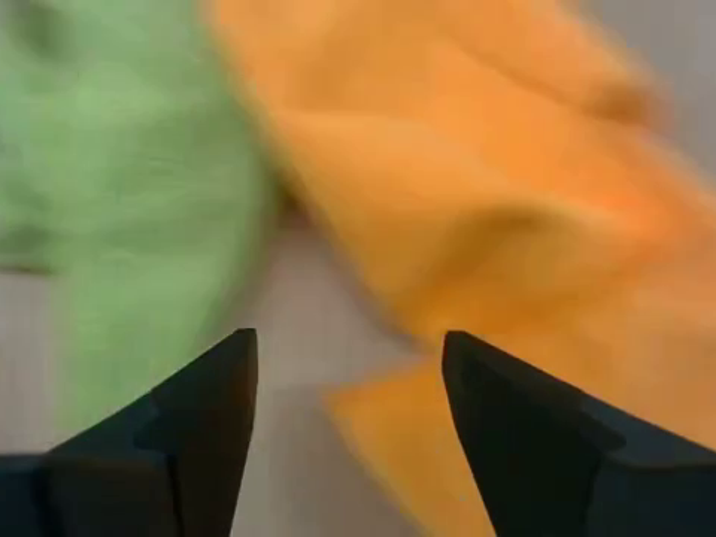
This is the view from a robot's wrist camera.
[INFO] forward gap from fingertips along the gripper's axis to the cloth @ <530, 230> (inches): 2.0
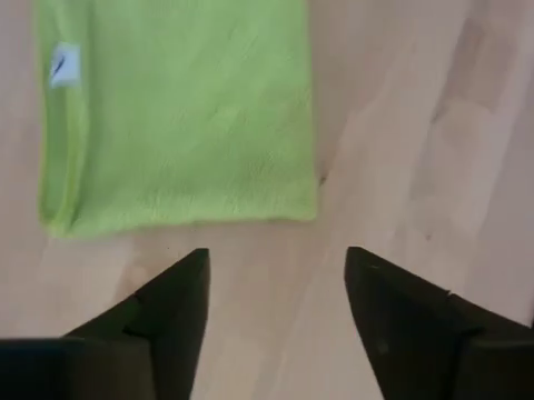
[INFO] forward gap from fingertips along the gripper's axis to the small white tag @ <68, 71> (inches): 4.4
